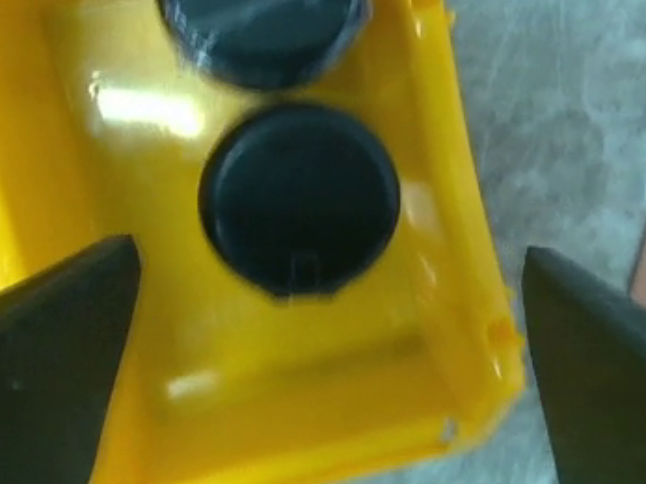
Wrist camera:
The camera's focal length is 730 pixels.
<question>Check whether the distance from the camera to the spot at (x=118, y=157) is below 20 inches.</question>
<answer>yes</answer>
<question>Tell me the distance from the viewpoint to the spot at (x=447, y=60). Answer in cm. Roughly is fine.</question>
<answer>About 17 centimetres.</answer>
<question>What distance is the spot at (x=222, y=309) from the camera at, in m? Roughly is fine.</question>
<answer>I'd estimate 0.26 metres.</answer>
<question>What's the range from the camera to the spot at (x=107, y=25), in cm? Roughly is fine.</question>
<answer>Approximately 23 centimetres.</answer>
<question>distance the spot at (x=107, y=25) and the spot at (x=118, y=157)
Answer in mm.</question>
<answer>Looks like 43 millimetres.</answer>
